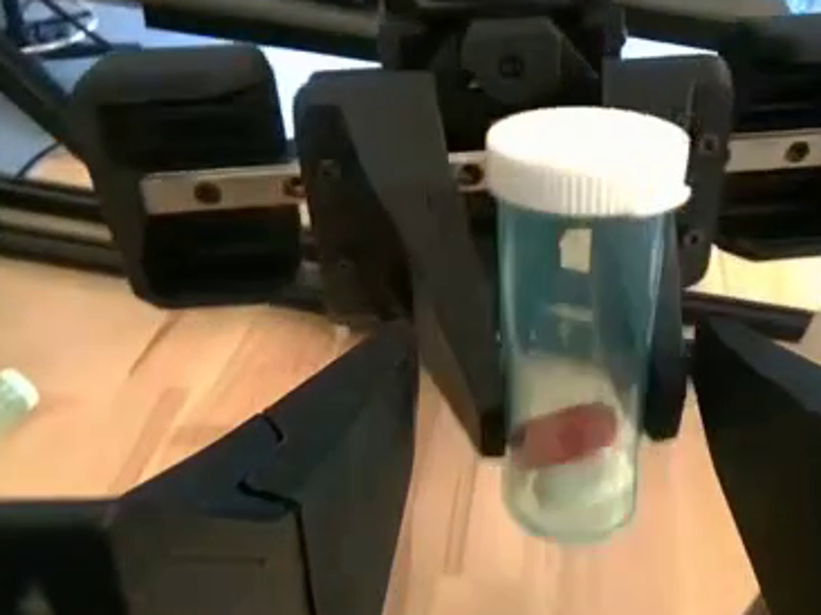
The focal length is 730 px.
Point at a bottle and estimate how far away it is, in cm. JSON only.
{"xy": [586, 335], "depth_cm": 9.6}
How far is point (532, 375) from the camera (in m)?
0.101
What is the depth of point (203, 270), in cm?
17.1
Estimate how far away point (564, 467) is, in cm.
10.3
